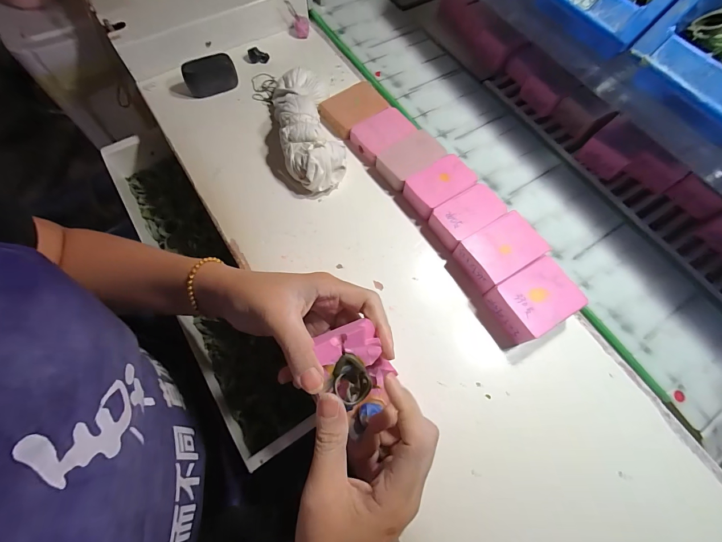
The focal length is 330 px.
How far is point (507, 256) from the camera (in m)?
0.311
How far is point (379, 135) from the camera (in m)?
0.379
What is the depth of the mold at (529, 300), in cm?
30.8
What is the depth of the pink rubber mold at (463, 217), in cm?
34.2
